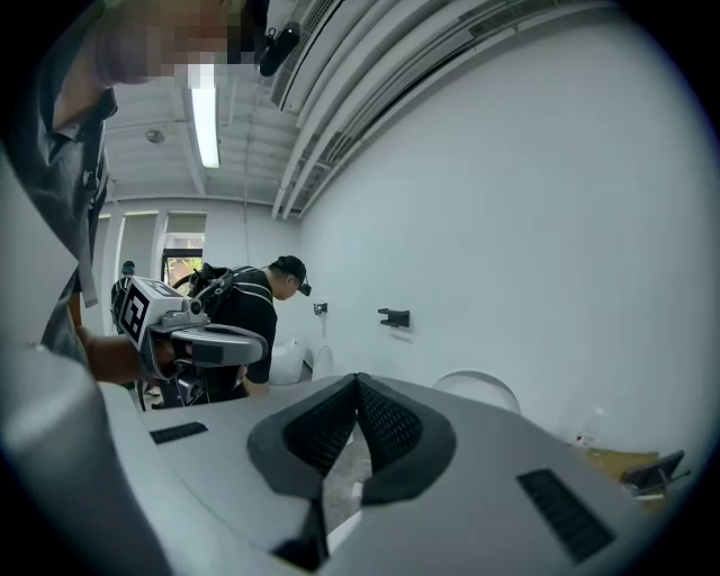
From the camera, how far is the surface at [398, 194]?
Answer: 0.96 m
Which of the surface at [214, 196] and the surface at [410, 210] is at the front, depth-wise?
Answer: the surface at [410, 210]
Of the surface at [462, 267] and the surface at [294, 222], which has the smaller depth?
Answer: the surface at [462, 267]
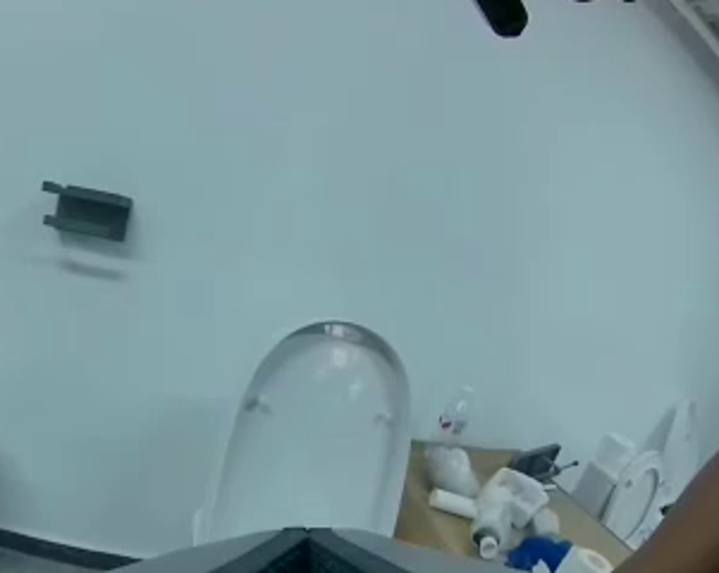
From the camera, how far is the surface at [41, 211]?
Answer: 0.61 m
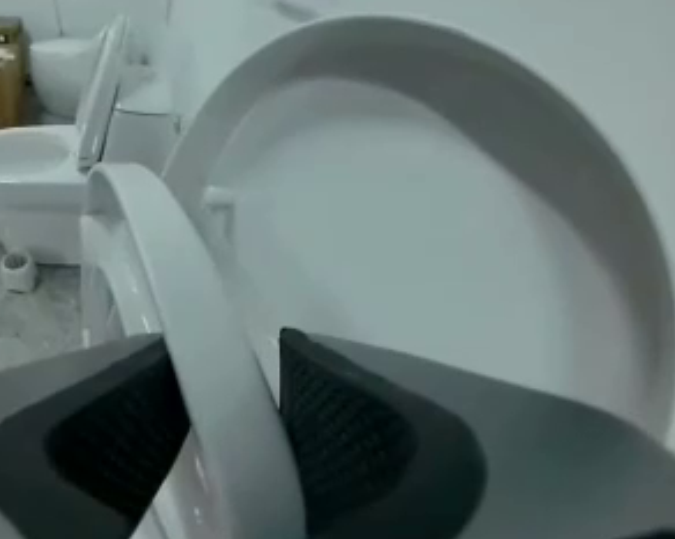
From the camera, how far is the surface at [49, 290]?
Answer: 0.89 m
